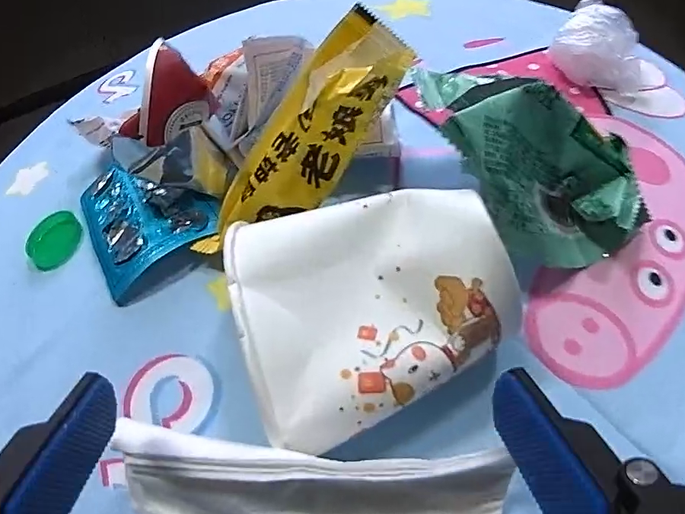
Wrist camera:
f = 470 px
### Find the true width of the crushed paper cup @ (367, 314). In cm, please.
7.9 cm

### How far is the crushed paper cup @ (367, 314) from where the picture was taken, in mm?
131 mm

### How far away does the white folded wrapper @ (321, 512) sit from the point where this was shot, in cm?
11.7 cm

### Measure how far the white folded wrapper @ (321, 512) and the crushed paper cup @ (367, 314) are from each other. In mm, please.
59 mm

